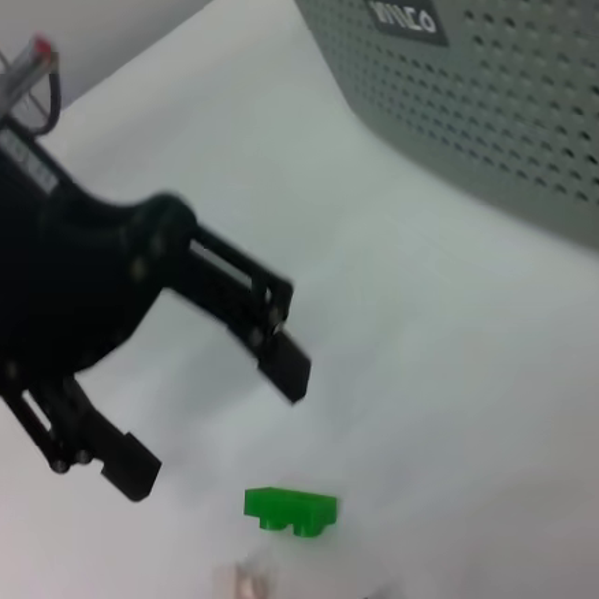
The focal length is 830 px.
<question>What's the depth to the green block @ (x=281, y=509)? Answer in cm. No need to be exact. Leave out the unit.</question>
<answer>30</answer>
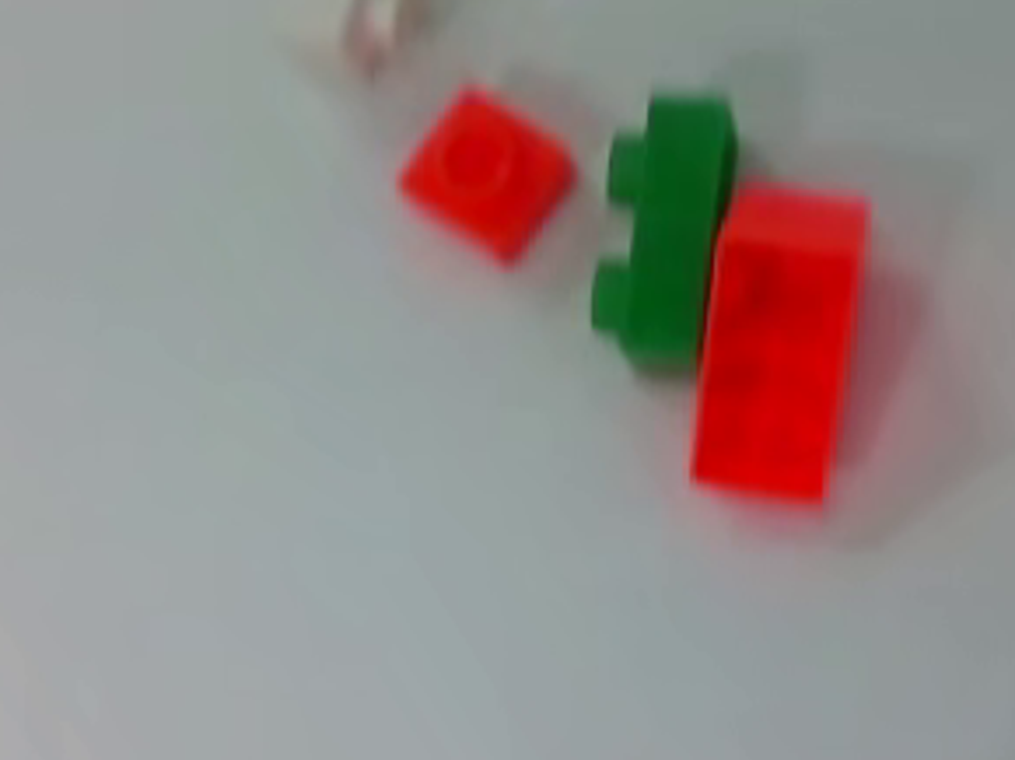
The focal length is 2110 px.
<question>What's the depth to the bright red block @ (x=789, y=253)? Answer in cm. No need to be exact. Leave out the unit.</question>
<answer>24</answer>
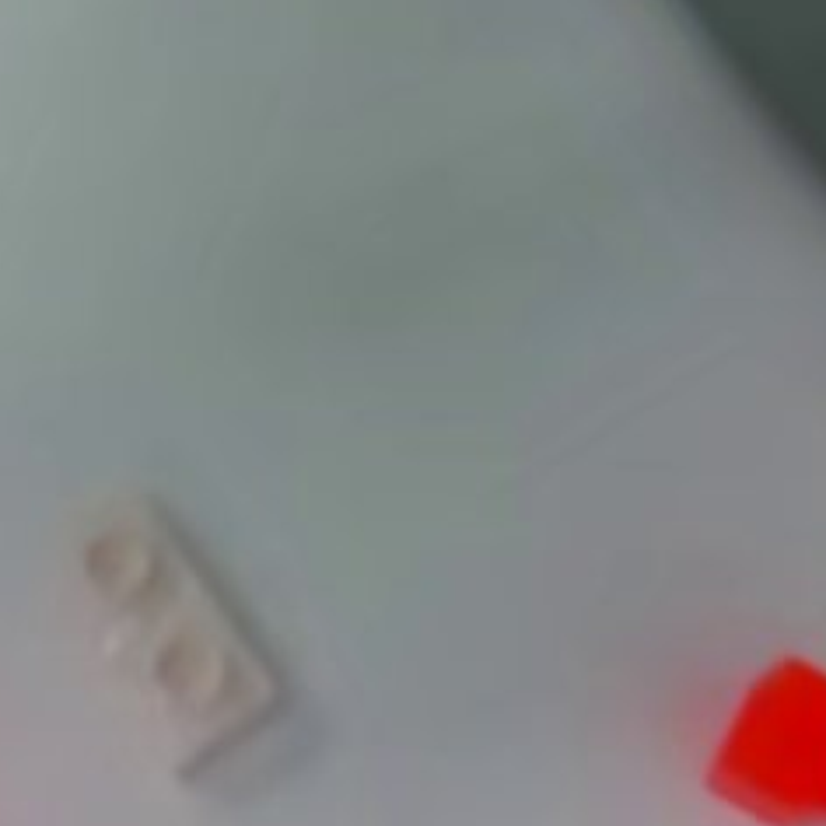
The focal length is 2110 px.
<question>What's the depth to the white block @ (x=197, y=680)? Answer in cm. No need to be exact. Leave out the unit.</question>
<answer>26</answer>
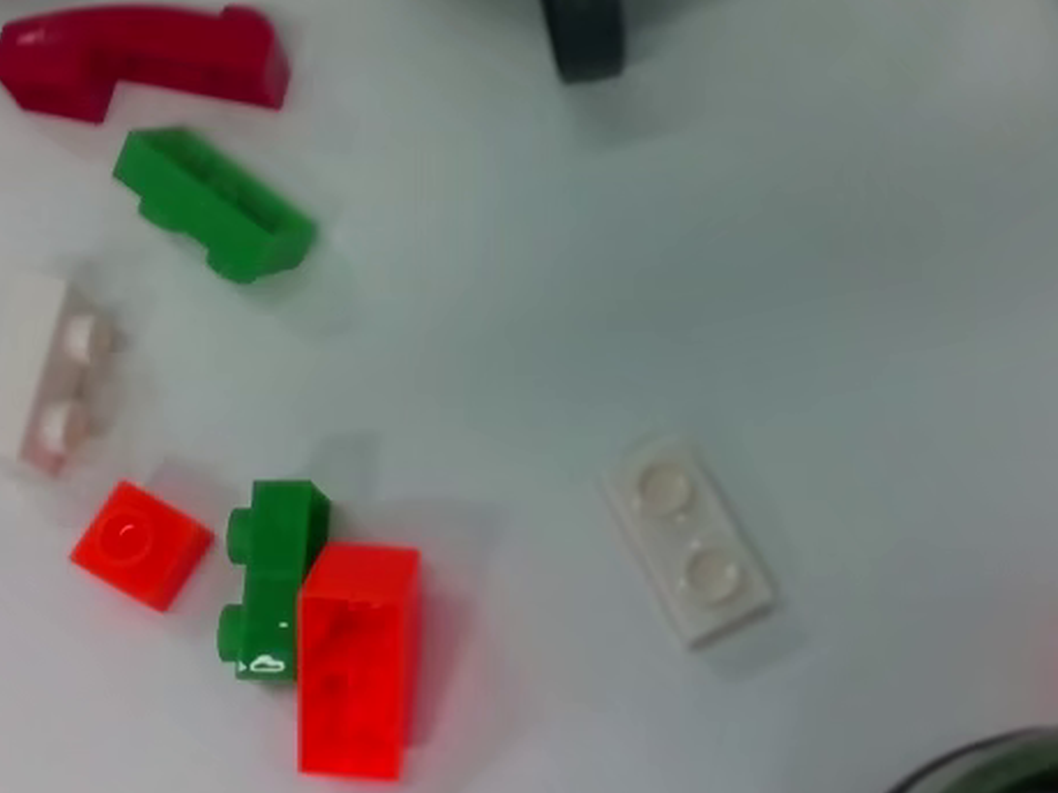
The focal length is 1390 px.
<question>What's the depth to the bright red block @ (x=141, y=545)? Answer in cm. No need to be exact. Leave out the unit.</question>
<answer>23</answer>
